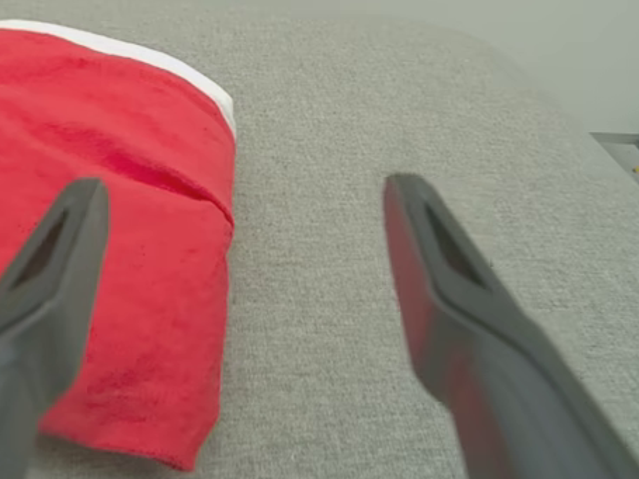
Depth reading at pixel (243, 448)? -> 8.6 inches
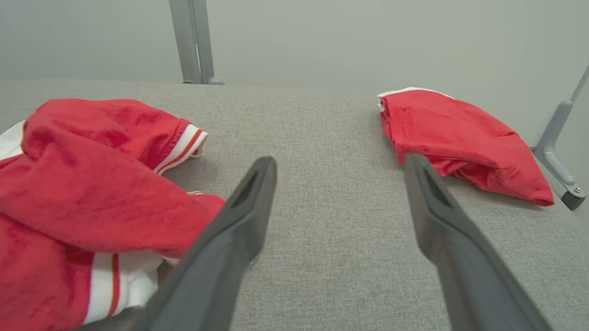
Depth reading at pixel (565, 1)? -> 24.8 inches
